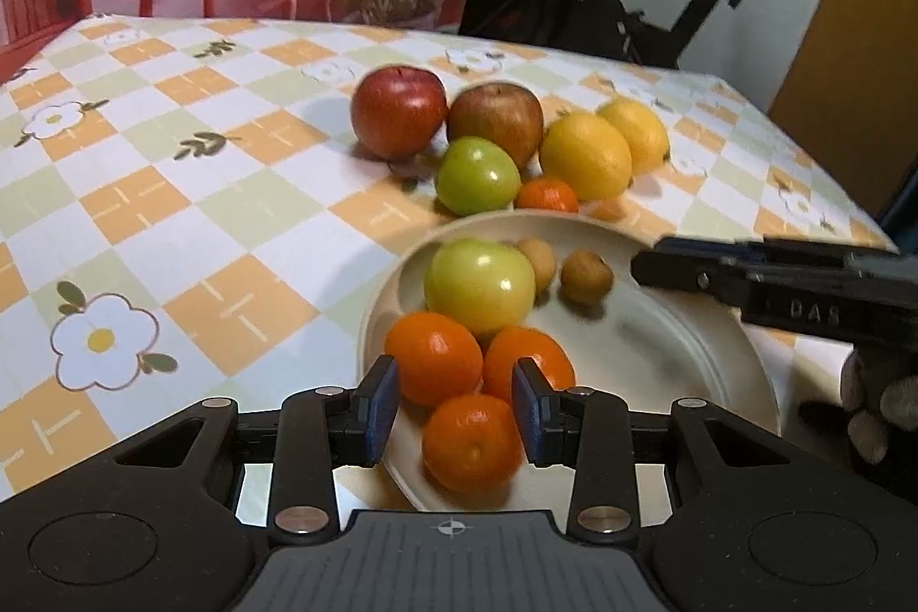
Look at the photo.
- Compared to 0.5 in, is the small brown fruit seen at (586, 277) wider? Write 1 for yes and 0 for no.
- 1
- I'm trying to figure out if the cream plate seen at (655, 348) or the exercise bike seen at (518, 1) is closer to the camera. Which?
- The cream plate
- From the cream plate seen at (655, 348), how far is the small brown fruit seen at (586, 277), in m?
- 0.055 m
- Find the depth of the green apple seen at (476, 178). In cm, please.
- 28.3 cm
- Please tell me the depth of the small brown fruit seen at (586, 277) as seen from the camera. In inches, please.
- 9.9 in
